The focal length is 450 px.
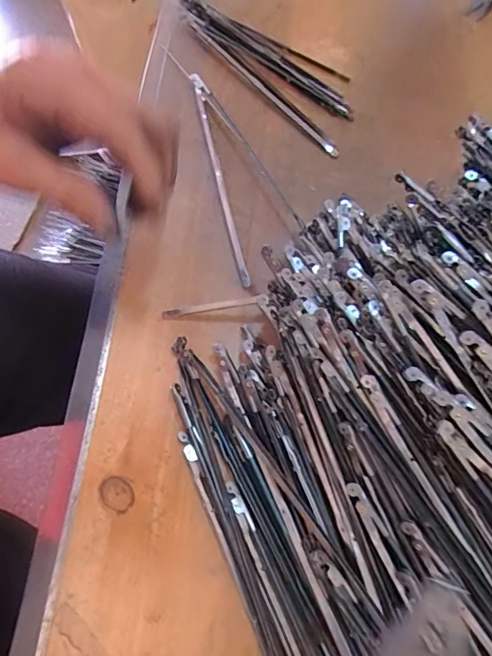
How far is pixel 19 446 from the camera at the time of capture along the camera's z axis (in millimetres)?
837

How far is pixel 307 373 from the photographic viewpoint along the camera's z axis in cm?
23.4

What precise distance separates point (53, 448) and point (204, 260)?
69.1cm

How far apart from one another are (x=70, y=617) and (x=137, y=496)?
63 millimetres

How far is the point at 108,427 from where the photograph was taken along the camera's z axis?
0.855 ft

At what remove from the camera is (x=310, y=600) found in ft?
0.72

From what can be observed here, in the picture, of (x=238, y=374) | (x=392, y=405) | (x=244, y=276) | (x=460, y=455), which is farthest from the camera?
(x=244, y=276)

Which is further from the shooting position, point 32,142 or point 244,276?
point 244,276

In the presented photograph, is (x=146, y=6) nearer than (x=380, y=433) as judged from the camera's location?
No

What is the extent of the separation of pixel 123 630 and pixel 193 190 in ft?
0.91

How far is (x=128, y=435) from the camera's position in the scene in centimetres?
25.8

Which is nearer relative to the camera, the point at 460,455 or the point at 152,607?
the point at 460,455

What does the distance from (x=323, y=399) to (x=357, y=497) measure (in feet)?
0.16

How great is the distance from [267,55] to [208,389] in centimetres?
30.1

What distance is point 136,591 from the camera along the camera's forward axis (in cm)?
22.8

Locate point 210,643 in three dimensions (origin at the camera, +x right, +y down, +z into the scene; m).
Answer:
(-0.017, 0.155, 0.219)

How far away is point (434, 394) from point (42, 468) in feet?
2.70

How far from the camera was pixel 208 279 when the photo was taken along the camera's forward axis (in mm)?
300

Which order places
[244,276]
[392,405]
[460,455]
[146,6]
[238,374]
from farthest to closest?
[146,6] > [244,276] > [238,374] > [392,405] > [460,455]

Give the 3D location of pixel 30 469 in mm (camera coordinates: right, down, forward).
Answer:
(-402, 265, 833)

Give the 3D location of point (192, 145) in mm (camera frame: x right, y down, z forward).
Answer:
(-42, -142, 346)

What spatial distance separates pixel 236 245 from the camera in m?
0.30

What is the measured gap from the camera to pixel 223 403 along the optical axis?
257 mm
